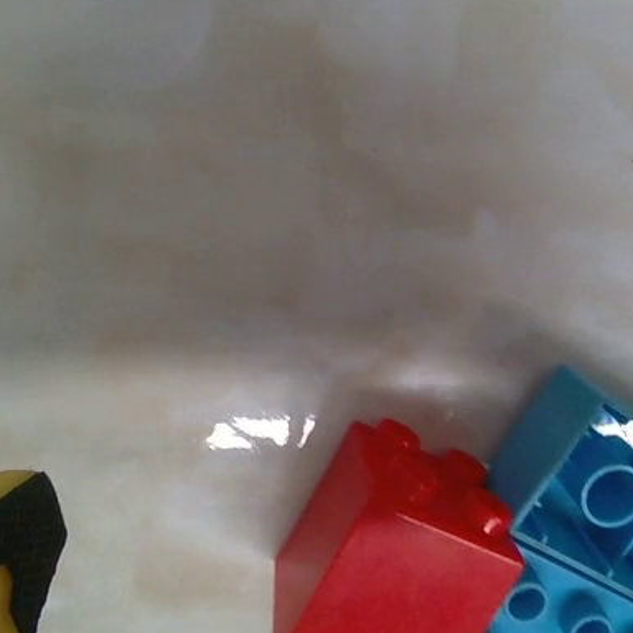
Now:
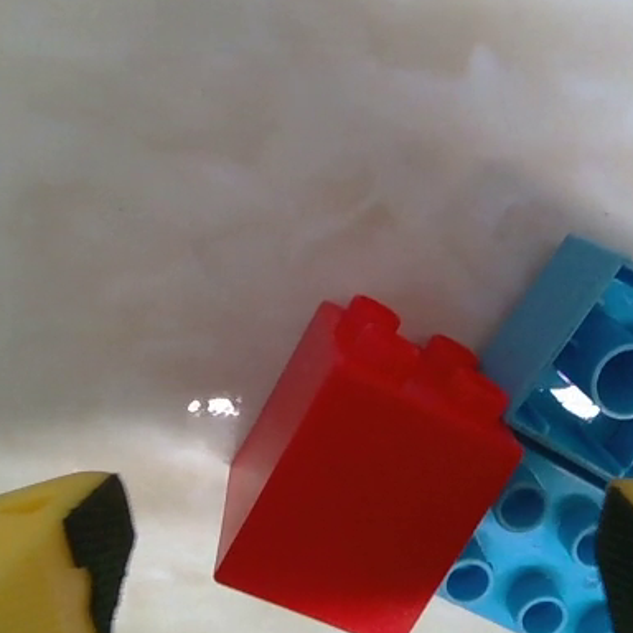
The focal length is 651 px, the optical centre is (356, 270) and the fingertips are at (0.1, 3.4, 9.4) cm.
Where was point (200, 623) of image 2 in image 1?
out of view
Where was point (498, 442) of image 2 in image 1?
[503, 557]
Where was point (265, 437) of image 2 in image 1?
[308, 543]
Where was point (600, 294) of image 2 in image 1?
[587, 427]
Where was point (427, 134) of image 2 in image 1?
[439, 280]
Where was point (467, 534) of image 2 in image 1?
[480, 632]
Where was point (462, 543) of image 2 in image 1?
out of view
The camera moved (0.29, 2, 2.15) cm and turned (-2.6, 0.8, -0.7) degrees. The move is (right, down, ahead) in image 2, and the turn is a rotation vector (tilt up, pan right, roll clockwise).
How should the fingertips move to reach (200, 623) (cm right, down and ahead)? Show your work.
In image 1: out of view, so can't triangulate
Depth ≈ 13.1 cm
Right of the camera = (x - centre x) * depth / focal length = (200 - 356) * 13.1 / 651 = -3.1 cm
Down from the camera = (y - centre y) * depth / focal length = (623 - 270) * 13.1 / 651 = 7.1 cm
Offset = (right, down, depth) - fingertips = (-3.1, 7.1, 13.1) - (0.1, 3.4, 9.4) = (-3.2, 3.7, 3.7) cm
If I closed now, would that point be between the fingertips? no
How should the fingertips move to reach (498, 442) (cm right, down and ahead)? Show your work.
In image 1: (503, 557)
Lens distortion: small
Corrected for the turn = (503, 557) rotated by (2.6, -0.8, 0.7) degrees = (488, 523)
Parallax in y = 523 - 442 = 81 px
Pixels from centre = 523 - 270 = 253 px
Depth = (focal length * move down - pixels from centre * move ahead) / parallax = (651 * 2 - 253 * 2.15) / 81 = (1302 - 543.95) / 81 = 758.05 / 81 = 9.4 cm
Right of the camera = (x - centre x) * depth / focal length = (498 - 356) * 9.4 / 651 = 2.1 cm
Down from the camera = (y - centre y) * depth / focal length = (442 - 270) * 9.4 / 651 = 2.5 cm
Offset = (right, down, depth) - fingertips = (2.1, 2.5, 9.4) - (0.1, 3.4, 9.4) = (2.0, -0.9, 0.0) cm
If I closed now, would that point be between the fingertips? yes
